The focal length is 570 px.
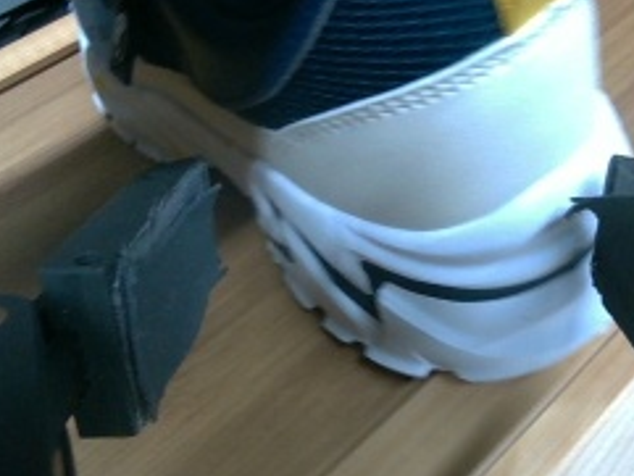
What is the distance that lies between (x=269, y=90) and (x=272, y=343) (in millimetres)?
68

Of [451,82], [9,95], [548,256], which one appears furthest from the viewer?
[9,95]

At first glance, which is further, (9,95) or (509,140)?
(9,95)

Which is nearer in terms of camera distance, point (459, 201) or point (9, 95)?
point (459, 201)

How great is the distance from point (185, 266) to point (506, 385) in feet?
0.254

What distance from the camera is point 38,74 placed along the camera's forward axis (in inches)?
10.49

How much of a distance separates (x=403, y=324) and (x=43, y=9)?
157.1 cm

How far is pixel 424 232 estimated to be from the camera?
109 mm

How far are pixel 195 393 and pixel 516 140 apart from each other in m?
0.094

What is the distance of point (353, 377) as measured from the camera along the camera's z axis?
0.442ft

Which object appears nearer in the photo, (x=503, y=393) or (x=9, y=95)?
(x=503, y=393)

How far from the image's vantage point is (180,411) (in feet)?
0.457

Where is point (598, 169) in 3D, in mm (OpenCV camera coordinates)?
(54, -13, 104)

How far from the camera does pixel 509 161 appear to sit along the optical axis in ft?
0.321

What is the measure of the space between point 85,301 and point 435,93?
57 millimetres

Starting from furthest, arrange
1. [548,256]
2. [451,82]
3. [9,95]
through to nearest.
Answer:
[9,95], [548,256], [451,82]

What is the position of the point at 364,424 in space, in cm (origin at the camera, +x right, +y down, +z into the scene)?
(1.1, 4.1, 12.8)

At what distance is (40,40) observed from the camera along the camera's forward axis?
274 millimetres

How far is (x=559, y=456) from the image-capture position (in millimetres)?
118

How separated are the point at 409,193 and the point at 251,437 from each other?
0.067 m

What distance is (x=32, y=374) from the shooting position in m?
0.064

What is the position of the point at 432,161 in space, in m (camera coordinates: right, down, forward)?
(0.020, -0.013, 0.097)

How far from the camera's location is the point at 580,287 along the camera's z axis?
4.61 inches
